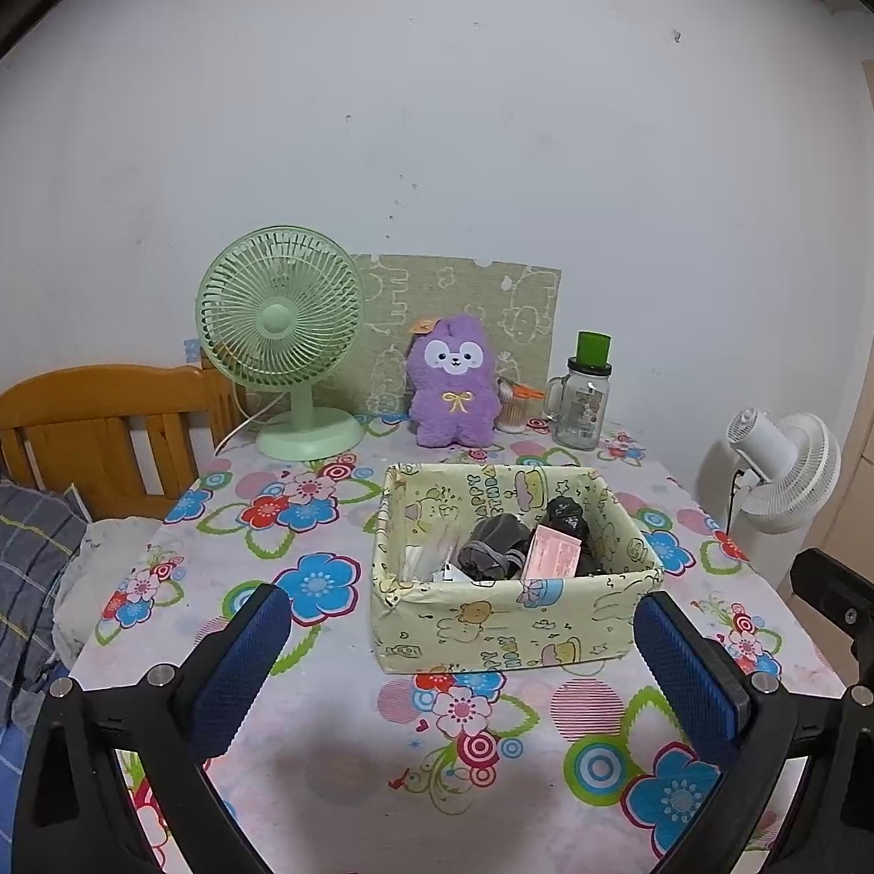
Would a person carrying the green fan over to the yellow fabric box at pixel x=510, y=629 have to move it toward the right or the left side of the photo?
right
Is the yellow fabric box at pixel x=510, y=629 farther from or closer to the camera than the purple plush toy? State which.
closer
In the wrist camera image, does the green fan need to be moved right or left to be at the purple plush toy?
right
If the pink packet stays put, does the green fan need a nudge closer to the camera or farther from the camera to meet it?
closer
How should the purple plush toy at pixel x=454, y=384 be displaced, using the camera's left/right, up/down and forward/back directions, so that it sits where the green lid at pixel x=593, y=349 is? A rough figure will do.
right 212 millimeters, up 56 millimeters and back 17 millimeters
